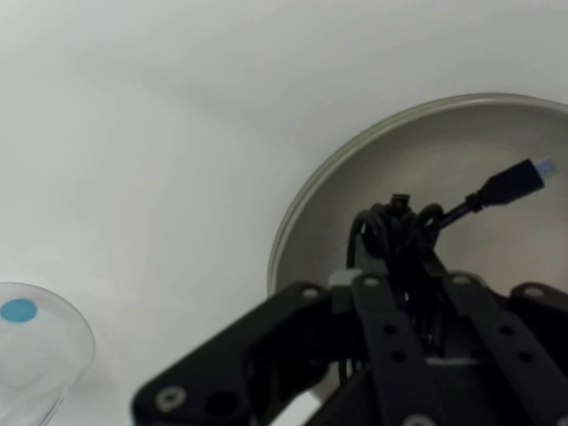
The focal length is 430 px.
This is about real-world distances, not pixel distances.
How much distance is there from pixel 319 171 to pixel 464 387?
0.15m

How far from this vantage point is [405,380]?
0.08 m

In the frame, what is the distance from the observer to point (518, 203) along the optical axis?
255 millimetres

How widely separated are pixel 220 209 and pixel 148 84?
82 millimetres

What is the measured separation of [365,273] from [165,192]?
0.17 meters

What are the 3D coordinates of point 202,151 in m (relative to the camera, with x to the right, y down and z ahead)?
(-0.048, -0.036, 0.261)

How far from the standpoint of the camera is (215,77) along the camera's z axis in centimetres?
24.5

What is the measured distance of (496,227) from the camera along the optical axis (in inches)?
10.31

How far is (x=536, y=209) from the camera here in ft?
0.84

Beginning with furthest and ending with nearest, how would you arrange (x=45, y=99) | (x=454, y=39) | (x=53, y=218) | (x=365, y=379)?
(x=53, y=218) → (x=45, y=99) → (x=454, y=39) → (x=365, y=379)

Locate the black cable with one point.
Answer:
[396,227]

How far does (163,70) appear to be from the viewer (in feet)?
0.80

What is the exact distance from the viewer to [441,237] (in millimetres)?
267

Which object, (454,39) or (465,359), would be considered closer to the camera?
(465,359)

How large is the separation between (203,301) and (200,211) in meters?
0.07

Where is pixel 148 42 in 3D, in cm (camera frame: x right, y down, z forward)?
(-7.2, -9.1, 23.9)

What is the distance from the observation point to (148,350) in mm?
320

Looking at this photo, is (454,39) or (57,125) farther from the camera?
(57,125)
